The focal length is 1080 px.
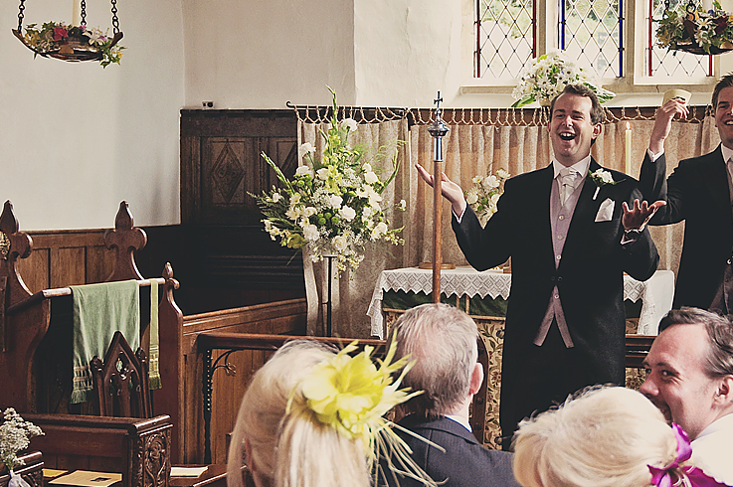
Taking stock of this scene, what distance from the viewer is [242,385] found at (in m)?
6.64

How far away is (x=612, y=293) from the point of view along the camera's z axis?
12.4 feet

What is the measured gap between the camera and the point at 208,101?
8194 mm

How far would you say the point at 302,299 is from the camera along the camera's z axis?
7.69 m

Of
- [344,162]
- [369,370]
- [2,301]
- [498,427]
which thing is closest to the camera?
[369,370]

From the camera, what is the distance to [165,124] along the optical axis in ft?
26.5

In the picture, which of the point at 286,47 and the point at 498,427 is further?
the point at 286,47

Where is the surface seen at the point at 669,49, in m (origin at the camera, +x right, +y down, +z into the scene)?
(1.59, -1.02, 5.48)

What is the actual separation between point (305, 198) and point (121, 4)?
76.2 inches

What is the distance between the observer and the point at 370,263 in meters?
7.40

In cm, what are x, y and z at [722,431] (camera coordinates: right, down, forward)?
(72, 38, 213)

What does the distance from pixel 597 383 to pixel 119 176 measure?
474cm

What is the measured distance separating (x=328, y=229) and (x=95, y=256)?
62.2 inches

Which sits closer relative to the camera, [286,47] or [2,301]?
[2,301]

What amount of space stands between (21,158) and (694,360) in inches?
210

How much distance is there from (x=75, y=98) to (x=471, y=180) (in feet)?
8.63

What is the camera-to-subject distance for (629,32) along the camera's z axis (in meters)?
7.55

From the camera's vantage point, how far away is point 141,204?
785cm

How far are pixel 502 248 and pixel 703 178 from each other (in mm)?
805

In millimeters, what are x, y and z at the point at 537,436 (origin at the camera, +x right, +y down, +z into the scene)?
(258, 292, 1613)

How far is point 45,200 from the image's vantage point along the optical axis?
275 inches

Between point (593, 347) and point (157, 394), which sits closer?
point (593, 347)

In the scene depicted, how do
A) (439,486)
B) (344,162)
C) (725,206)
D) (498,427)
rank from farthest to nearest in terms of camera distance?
(344,162)
(498,427)
(725,206)
(439,486)
